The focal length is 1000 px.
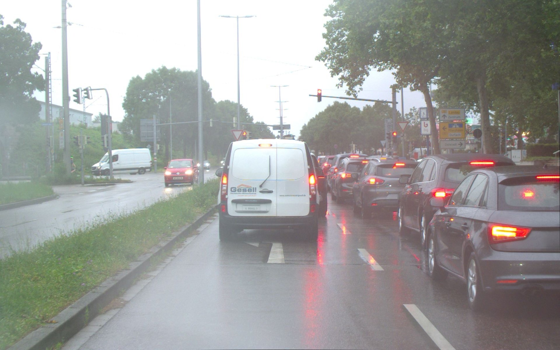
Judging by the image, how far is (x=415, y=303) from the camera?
10.4 metres

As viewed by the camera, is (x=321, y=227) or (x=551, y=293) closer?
(x=551, y=293)

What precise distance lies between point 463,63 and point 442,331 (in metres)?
42.5

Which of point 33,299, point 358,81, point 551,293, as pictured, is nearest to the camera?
point 33,299

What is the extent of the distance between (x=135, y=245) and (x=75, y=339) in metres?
4.95

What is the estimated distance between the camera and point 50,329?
7.91 meters

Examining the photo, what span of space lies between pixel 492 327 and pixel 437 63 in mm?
41904

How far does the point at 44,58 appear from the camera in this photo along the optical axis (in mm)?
45272

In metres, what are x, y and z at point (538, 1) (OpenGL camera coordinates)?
(7.88, 5.10, -30.29)

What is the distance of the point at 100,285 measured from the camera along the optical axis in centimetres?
1020

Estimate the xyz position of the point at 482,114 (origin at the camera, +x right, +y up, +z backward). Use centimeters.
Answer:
(1127, 311, -5521)

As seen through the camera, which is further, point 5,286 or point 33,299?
point 5,286

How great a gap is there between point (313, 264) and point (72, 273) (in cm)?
749

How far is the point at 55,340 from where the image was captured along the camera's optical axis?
7.60 meters

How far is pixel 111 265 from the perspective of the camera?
12062 mm

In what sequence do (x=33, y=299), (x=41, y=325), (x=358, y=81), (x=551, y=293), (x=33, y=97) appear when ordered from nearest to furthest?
1. (x=41, y=325)
2. (x=33, y=299)
3. (x=551, y=293)
4. (x=33, y=97)
5. (x=358, y=81)

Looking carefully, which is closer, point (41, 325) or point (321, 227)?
point (41, 325)

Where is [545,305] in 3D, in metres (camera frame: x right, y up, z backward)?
(2.47, -1.22, -9.22)

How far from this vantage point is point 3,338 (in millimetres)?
7076

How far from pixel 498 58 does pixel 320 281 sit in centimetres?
2575

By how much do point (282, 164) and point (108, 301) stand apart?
7.68 m

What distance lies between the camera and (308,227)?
17259mm

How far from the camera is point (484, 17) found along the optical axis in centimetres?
3370
